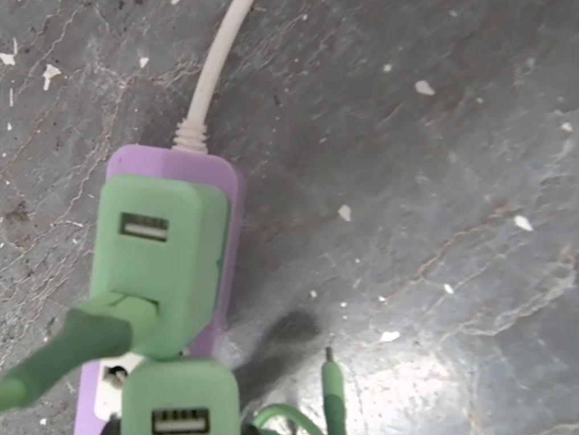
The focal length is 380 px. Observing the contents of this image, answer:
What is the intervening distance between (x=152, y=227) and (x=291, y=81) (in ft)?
0.312

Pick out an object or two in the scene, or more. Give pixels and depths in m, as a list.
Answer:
- purple power strip (176, 163): 0.128 m

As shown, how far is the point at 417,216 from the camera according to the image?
162 mm

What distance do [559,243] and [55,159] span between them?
7.88 inches

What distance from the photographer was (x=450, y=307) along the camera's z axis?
0.538 feet

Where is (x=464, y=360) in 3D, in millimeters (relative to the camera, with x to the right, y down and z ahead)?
(61, 50, 165)

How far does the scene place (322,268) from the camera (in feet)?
0.532

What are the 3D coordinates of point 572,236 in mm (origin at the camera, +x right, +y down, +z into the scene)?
(93, 6, 164)

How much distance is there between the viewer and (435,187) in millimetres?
162

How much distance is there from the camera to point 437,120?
16.1cm

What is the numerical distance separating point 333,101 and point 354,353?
0.094 m

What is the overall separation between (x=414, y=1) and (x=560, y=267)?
0.103 meters

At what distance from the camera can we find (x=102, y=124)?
15.7cm

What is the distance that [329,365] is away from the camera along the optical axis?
146mm

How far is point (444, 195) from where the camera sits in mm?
162
